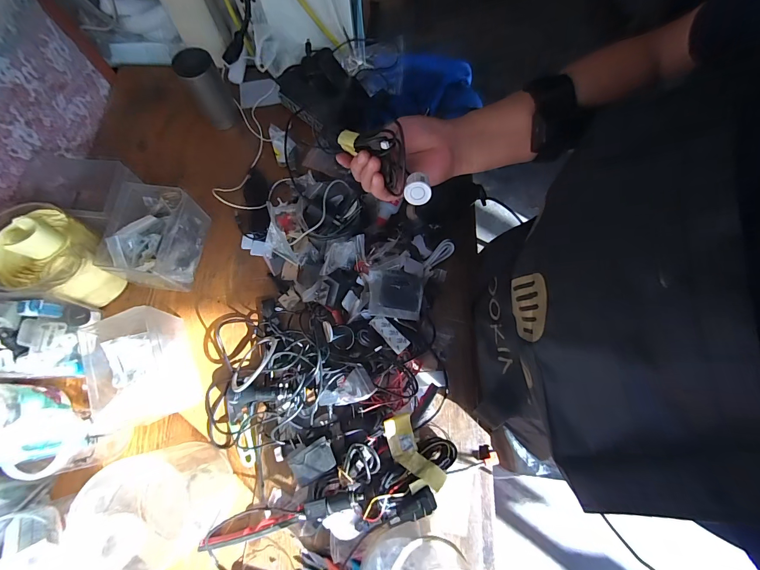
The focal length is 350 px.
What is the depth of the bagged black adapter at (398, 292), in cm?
51.0
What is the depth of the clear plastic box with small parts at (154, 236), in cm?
53.9
